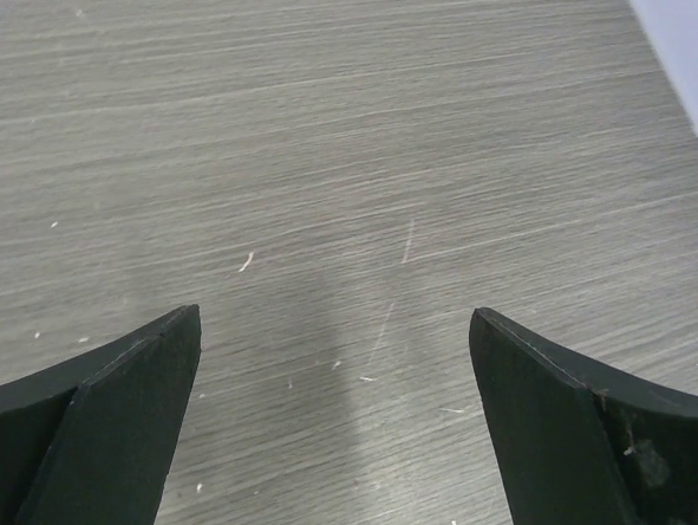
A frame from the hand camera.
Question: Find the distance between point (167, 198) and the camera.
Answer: 253 mm

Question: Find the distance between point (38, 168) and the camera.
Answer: 245 mm

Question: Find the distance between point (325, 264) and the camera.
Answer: 257 mm

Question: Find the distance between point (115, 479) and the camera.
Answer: 93 mm

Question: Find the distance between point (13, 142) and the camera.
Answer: 247 mm

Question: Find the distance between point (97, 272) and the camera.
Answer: 234 mm

